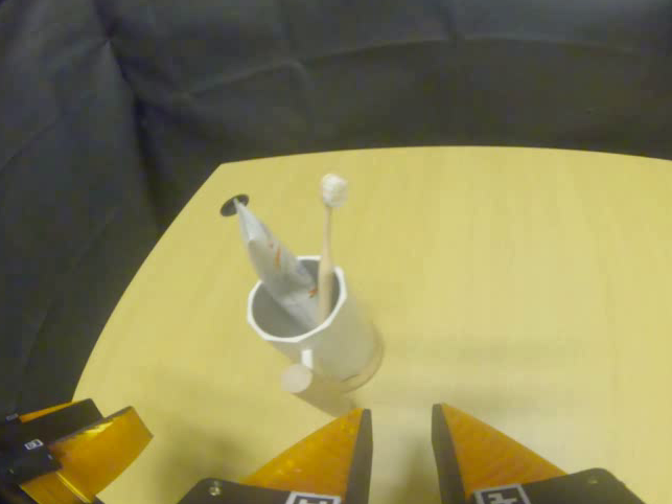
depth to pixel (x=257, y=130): 70.2 centimeters.
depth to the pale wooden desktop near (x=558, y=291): 28.7 centimeters.
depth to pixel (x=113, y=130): 74.3 centimeters.
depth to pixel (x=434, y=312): 31.9 centimeters.
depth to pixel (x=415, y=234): 39.6 centimeters.
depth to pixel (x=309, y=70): 54.9 centimeters.
